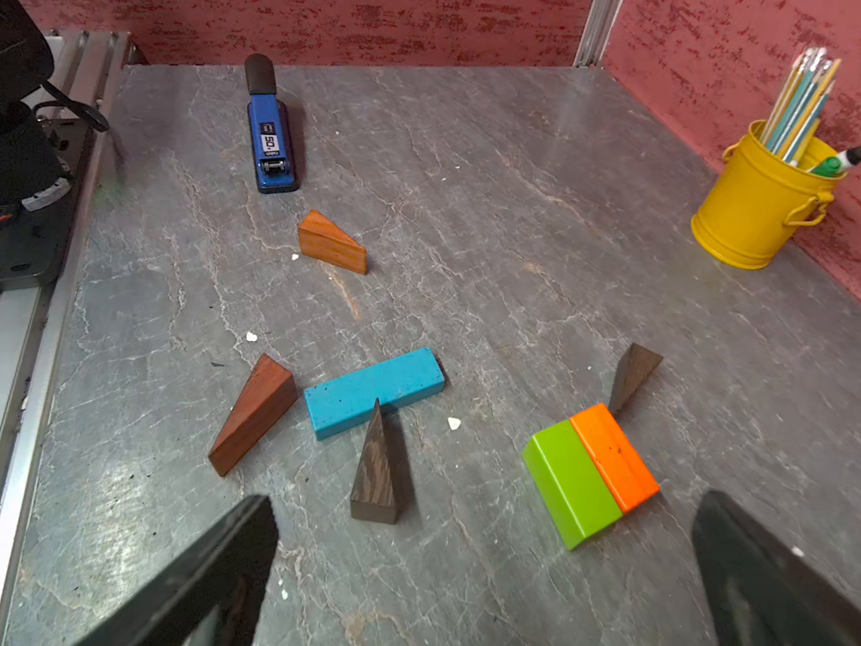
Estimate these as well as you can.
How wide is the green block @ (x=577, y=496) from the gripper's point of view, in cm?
About 3.7 cm, judging by the image.
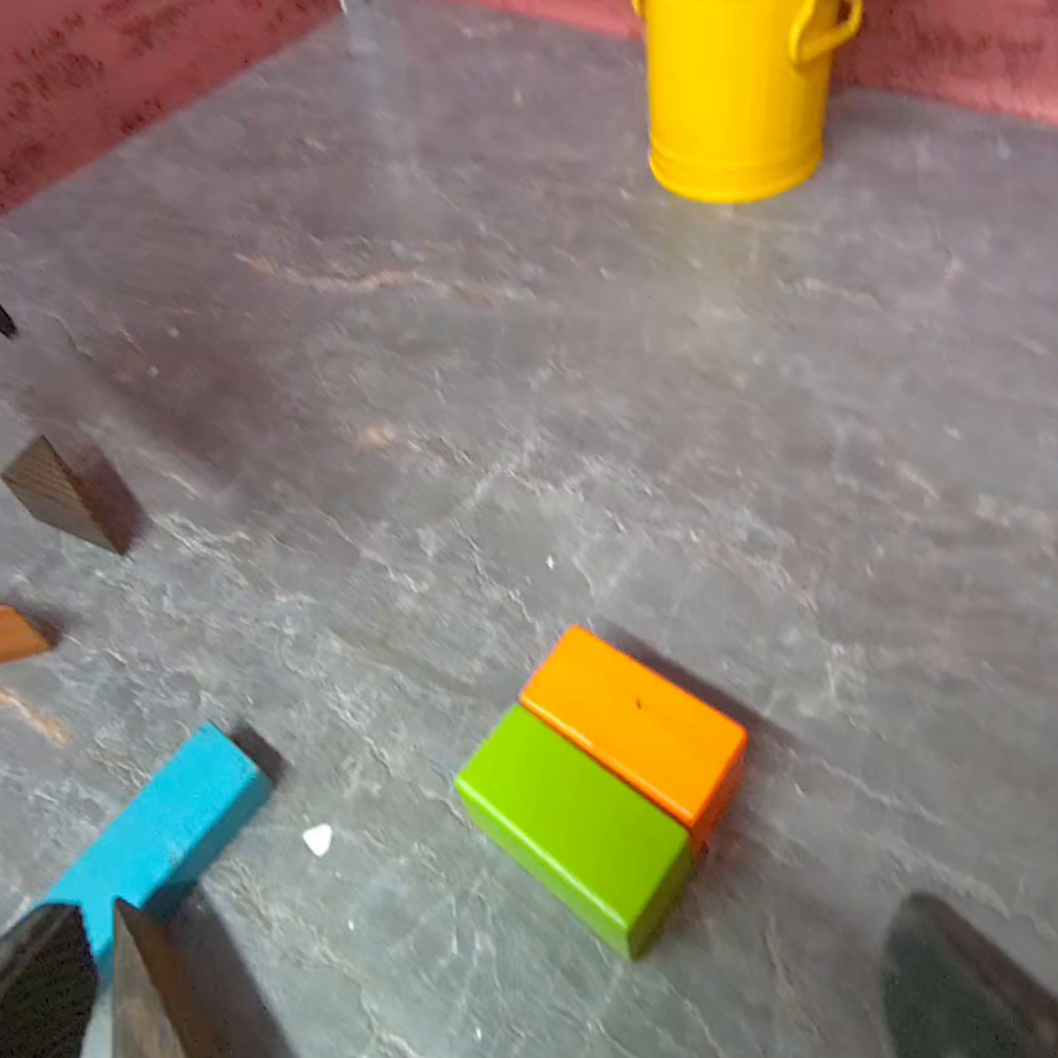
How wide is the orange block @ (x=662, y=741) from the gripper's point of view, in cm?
About 3.0 cm, judging by the image.
